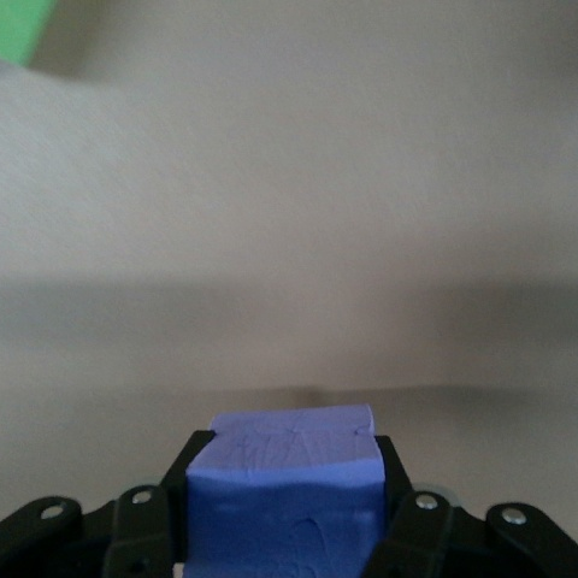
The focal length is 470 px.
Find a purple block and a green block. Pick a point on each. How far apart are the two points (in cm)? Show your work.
Purple block: pixel (287, 484), depth ≈ 11.3 cm
Green block: pixel (6, 27), depth ≈ 19.1 cm
Gap across the image ≈ 19.8 cm
Depth gap = 19.1 - 11.3 = 7.8 cm
Total distance = √(gap across the image² + depth gap²) = √(19.8² + 7.8²) = 21.3 cm
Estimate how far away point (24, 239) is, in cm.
22.2
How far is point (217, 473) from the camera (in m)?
0.114
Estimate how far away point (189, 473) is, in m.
0.116
